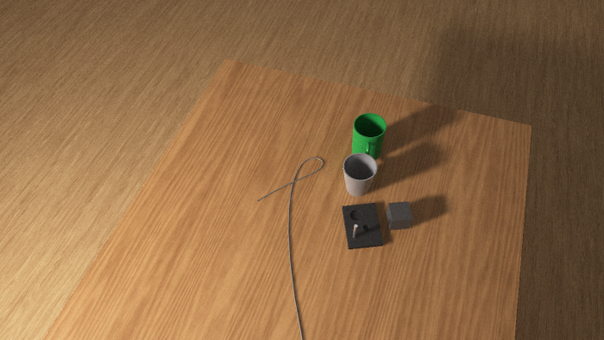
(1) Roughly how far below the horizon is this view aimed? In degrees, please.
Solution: 55 degrees
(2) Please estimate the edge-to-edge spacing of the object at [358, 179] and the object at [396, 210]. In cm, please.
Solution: 6.9cm
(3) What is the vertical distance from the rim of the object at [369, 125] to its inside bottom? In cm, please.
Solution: 10.3cm
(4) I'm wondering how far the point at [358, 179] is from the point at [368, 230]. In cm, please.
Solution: 16.4cm
